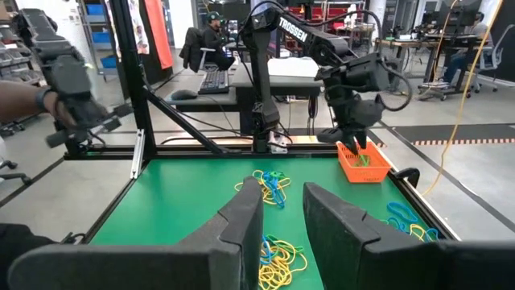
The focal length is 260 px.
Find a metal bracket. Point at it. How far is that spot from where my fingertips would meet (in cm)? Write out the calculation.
Where the fingertips would meet: at (285, 191), depth ~ 10.9 cm
Metal bracket: at (140, 133), depth ~ 78.4 cm
Ahead = object depth - fingertip depth = 78.4 - 10.9 = 67.5 cm
Right of the fingertips ~ -37.0 cm
Down from the fingertips ~ -5.8 cm
Total distance = sqrt(ahead**2 + right**2 + down**2) = sqrt(67.5**2 + (-37.0)**2 + (-5.8)**2) = 77.2 cm
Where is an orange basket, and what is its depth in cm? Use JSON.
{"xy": [371, 174], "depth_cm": 69.1}
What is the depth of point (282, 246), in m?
0.51
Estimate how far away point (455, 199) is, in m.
1.92
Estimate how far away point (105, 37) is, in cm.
420.4
